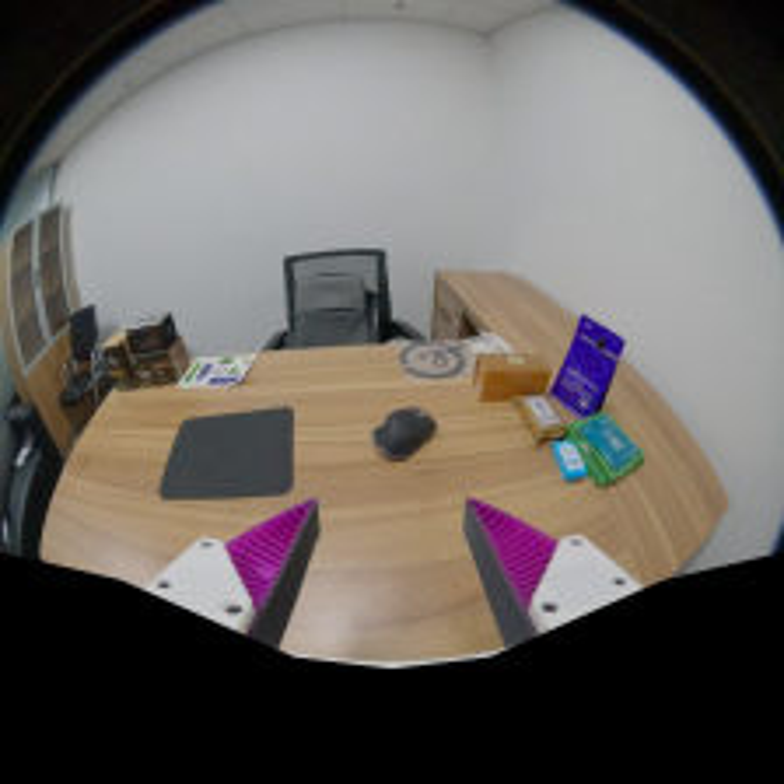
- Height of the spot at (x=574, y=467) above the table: 2.2 centimeters
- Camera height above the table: 37.9 centimeters
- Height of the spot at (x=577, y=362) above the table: 9.6 centimeters
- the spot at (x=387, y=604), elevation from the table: 0.0 centimeters
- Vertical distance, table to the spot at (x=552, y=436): 1.7 centimeters
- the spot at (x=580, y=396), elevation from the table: 3.9 centimeters
